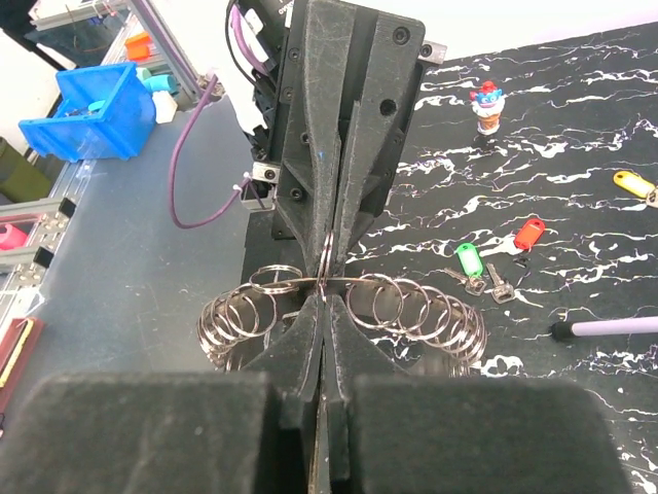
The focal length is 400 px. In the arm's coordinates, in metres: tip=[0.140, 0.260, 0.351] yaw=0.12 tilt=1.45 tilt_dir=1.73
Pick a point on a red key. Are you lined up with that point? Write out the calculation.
Red key: at (533, 228)
Spot straight below the gripper: (403, 440)
Gap right in the picture ≈ 0.184 m
Gap up in the picture ≈ 0.234 m
Picture right, in the arm's axes = (cos(yaw), sin(yaw)) = (cos(0.12), sin(0.12)) = (0.993, 0.120)
Picture up, in the arm's axes = (-sin(yaw), cos(yaw)) = (-0.120, 0.993)
Move = gap right * picture right + gap up * picture up = 0.184 * (0.993, 0.120) + 0.234 * (-0.120, 0.993) = (0.155, 0.254) m
New position = tip + move = (0.140, 0.260) + (0.155, 0.254) = (0.295, 0.514) m
Distance to move = sqrt(0.155^2 + 0.254^2) = 0.298 m
Lined up (within 0.02 m)? 0.298 >= 0.02, so no
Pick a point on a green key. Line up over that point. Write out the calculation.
Green key: at (469, 257)
Spot straight below the gripper: (403, 440)
Gap right in the picture ≈ 0.102 m
Gap up in the picture ≈ 0.204 m
Picture right, in the arm's axes = (cos(yaw), sin(yaw)) = (cos(0.12), sin(0.12)) = (0.993, 0.120)
Picture up, in the arm's axes = (-sin(yaw), cos(yaw)) = (-0.120, 0.993)
Move = gap right * picture right + gap up * picture up = 0.102 * (0.993, 0.120) + 0.204 * (-0.120, 0.993) = (0.077, 0.215) m
New position = tip + move = (0.140, 0.260) + (0.077, 0.215) = (0.217, 0.475) m
Distance to move = sqrt(0.077^2 + 0.215^2) = 0.228 m
Lined up to begin with (within 0.02 m)? 0.228 >= 0.02, so no
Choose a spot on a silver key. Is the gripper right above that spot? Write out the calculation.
Silver key: at (504, 292)
Spot straight below the gripper: (403, 440)
Gap right in the picture ≈ 0.133 m
Gap up in the picture ≈ 0.153 m
Picture right, in the arm's axes = (cos(yaw), sin(yaw)) = (cos(0.12), sin(0.12)) = (0.993, 0.120)
Picture up, in the arm's axes = (-sin(yaw), cos(yaw)) = (-0.120, 0.993)
Move = gap right * picture right + gap up * picture up = 0.133 * (0.993, 0.120) + 0.153 * (-0.120, 0.993) = (0.114, 0.168) m
New position = tip + move = (0.140, 0.260) + (0.114, 0.168) = (0.254, 0.428) m
Distance to move = sqrt(0.114^2 + 0.168^2) = 0.203 m
Lined up (within 0.02 m)? 0.203 >= 0.02, so no
